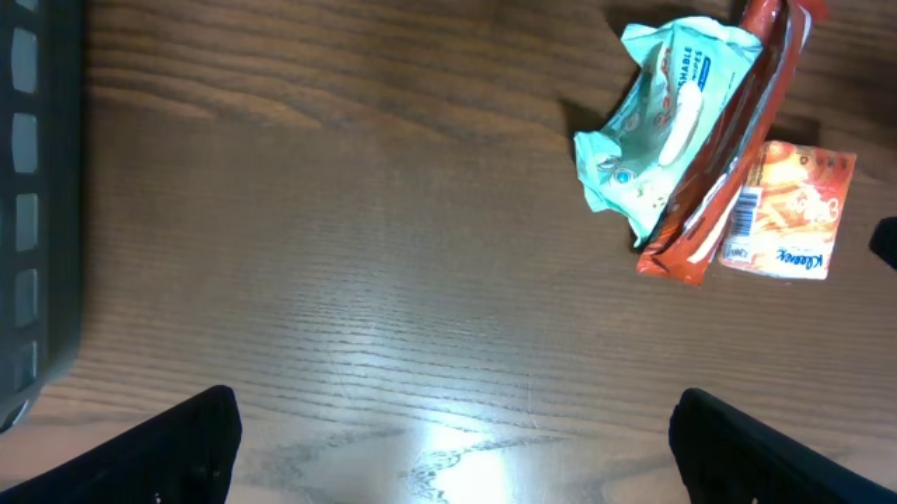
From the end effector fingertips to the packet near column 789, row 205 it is 0.251 m.
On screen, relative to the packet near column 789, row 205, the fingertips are lower.
